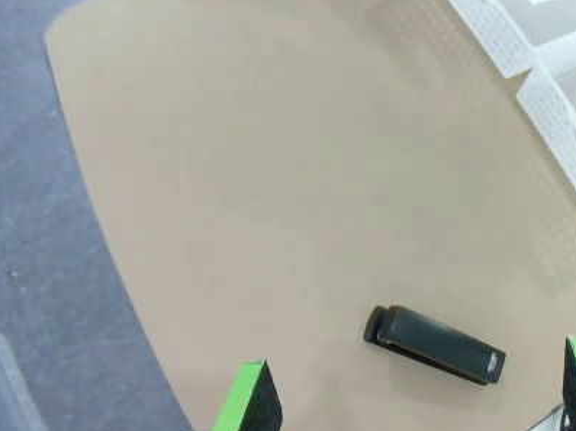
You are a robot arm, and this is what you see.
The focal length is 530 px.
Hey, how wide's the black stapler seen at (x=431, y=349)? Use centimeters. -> 4 centimeters
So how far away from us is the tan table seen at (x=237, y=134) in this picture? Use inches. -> 19 inches
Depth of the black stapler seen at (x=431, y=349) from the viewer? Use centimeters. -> 41 centimeters
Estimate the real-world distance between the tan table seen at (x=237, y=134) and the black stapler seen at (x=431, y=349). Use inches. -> 10 inches
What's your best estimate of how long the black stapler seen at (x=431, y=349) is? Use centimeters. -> 12 centimeters
